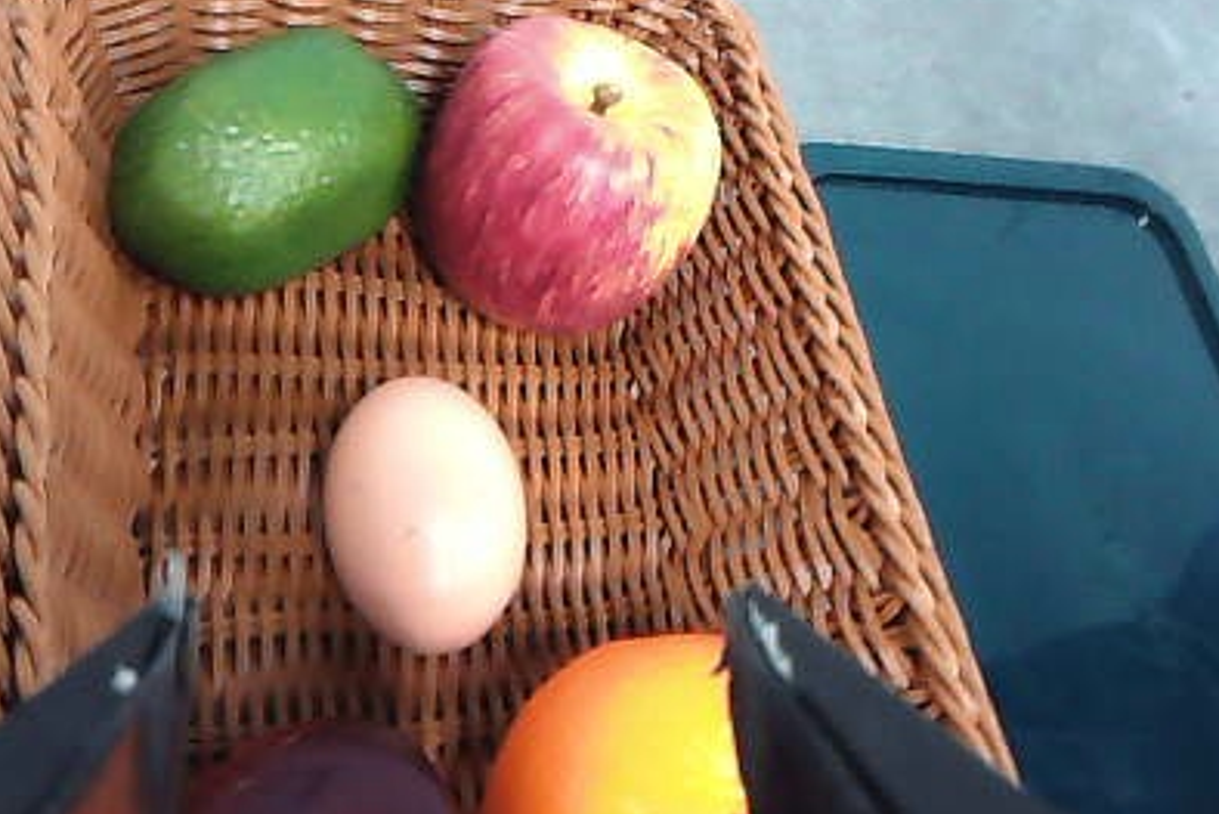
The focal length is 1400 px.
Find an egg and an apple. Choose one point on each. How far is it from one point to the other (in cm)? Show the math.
Egg: at (425, 493), depth ≈ 29.3 cm
Apple: at (570, 168), depth ≈ 31.7 cm
Difference across the image ≈ 7.7 cm
Depth difference = 31.7 - 29.3 = 2.4 cm
Distance = √(difference across the image² + depth difference²) = √(7.7² + 2.4²) = 8.1 cm
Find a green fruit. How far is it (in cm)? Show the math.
Pixel: (267, 159)
Opposite edges: (122, 239), (405, 85)
Span in the image = √((405 - 122)² + (239 - 85)²) = 322 px
Real span ≈ 7.5 cm
Depth = focal length × real span / span in the image = 1400 × 7.5 / 322 = 32.6 cm
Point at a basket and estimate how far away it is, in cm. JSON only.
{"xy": [706, 447], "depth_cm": 34.9}
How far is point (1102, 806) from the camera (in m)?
0.355
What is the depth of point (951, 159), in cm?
46.5
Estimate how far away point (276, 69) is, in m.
0.317
